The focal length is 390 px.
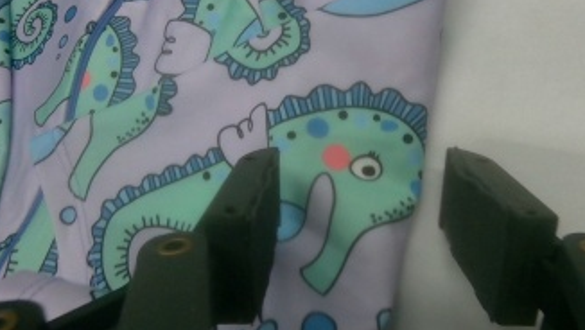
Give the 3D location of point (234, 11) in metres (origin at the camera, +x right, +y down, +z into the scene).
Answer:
(-0.021, -0.057, 0.145)

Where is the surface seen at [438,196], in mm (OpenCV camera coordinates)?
(41, 9, 106)

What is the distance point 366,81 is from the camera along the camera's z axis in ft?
0.386

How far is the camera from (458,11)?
4.74 inches

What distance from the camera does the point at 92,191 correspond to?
146 mm

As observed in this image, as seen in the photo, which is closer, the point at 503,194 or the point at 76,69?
the point at 503,194

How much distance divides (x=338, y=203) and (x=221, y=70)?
6.4cm

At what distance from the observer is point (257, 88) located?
131 millimetres

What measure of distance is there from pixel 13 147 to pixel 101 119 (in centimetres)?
4.8

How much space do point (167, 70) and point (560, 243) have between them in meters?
0.137

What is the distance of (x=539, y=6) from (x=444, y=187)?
0.221 feet

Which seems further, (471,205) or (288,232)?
(288,232)

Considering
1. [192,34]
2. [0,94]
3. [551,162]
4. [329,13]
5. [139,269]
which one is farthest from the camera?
[0,94]

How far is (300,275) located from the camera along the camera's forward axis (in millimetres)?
106

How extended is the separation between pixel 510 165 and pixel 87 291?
12.7 cm

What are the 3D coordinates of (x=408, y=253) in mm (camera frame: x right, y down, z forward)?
(31, 24, 104)

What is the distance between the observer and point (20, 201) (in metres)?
0.159

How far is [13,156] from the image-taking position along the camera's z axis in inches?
6.65

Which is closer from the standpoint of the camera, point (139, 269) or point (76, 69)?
point (139, 269)

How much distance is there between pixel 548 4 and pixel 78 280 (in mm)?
176

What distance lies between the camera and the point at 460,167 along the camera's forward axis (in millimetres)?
81

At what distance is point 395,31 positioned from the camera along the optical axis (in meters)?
0.116

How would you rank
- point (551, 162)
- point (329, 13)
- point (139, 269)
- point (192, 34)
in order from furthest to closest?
1. point (192, 34)
2. point (329, 13)
3. point (551, 162)
4. point (139, 269)
